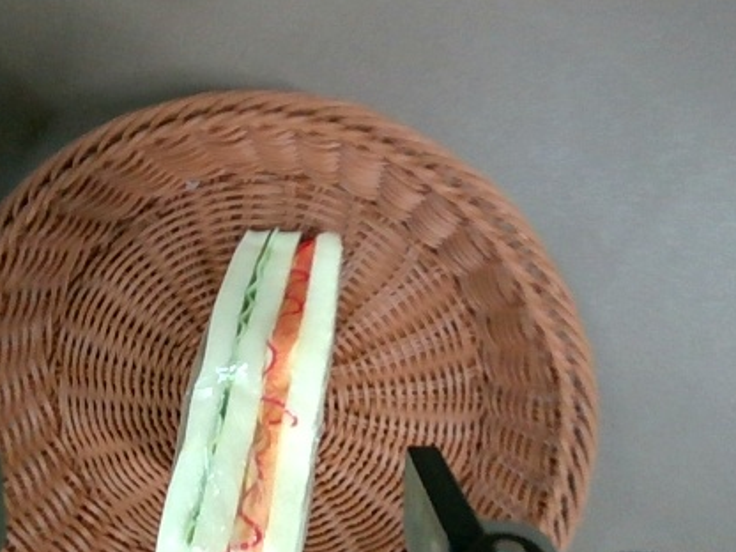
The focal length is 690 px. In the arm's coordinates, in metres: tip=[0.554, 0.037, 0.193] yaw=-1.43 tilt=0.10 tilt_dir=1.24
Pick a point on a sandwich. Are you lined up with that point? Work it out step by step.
Sandwich: pixel (253, 425)
Spot straight below the gripper: (290, 326)
Gap right in the image: about -0.012 m
Gap up in the image: about -0.031 m
Image right, in the arm's axes = (cos(yaw), sin(yaw)) = (cos(-1.43), sin(-1.43)) = (0.140, -0.990)
Image up, in the arm's axes = (-sin(yaw), cos(yaw)) = (0.990, 0.140)
Move = gap right * image right + gap up * image up = -0.012 * (0.140, -0.990) + (-0.031) * (0.990, 0.140) = (-0.032, 0.008) m
Goal = tip + move = (0.554, 0.037) + (-0.032, 0.008) = (0.522, 0.045) m
Distance to move = sqrt((-0.032)^2 + 0.008^2) = 0.033 m
Lined up (within 0.02 m)? 0.033 >= 0.02, so no
